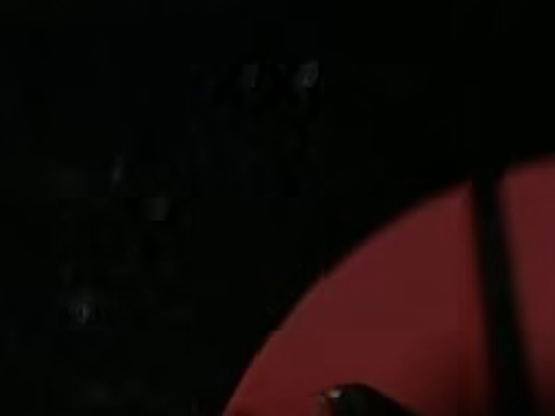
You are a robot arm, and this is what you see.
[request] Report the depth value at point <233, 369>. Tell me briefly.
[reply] Approximately 164 millimeters.
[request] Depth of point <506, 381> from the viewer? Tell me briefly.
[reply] Approximately 140 millimeters.
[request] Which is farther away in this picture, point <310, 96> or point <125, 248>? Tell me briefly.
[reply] My answer is point <310, 96>.
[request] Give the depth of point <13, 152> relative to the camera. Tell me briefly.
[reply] Point <13, 152> sits about 194 millimeters away.
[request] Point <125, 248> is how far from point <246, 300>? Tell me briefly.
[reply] It comes to 29 millimeters.
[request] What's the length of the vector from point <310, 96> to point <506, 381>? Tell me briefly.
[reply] My estimate is 95 millimeters.
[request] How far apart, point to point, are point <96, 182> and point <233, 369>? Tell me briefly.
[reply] Best guess: 56 millimeters.
